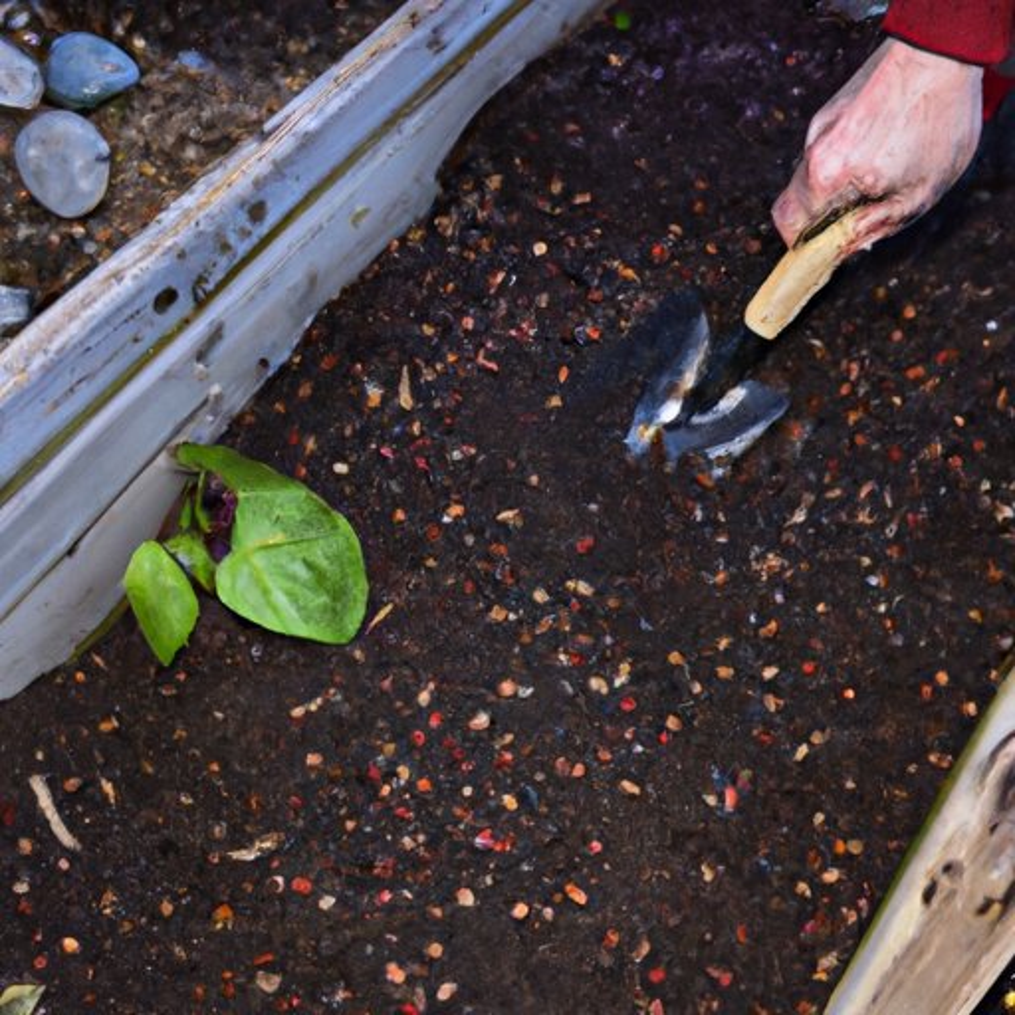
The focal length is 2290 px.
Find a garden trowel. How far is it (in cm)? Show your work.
Location: (724, 361)
Edges: (639, 454), (853, 207)
Apparent size = √((853 - 639)² + (454 - 207)²) = 327 px
Real size ≈ 17.0 cm
Depth = focal length × real size / apparent size = 2290 × 17.0 / 327 = 119.1 cm
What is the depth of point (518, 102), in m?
1.242
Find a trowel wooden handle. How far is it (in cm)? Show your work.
Location: (799, 276)
Edges: (752, 330), (859, 209)
Apparent size = √((859 - 752)² + (330 - 209)²) = 162 px
Real size ≈ 7.8 cm
Depth = focal length × real size / apparent size = 2290 × 7.8 / 162 = 110.3 cm
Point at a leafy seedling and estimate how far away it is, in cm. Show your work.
Location: (248, 558)
Edges: (135, 552), (363, 563)
Apparent size = √((363 - 135)² + (563 - 552)²) = 228 px
Real size ≈ 11.2 cm
Depth = focal length × real size / apparent size = 2290 × 11.2 / 228 = 112.5 cm
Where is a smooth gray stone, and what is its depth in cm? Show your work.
Location: (64, 163)
Edges: (40, 115), (86, 213)
Apparent size = √((86 - 40)² + (213 - 115)²) = 108 px
Real size ≈ 5.2 cm
Depth = focal length × real size / apparent size = 2290 × 5.2 / 108 = 110.3 cm
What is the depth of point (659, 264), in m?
1.219
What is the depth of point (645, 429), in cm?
118.5
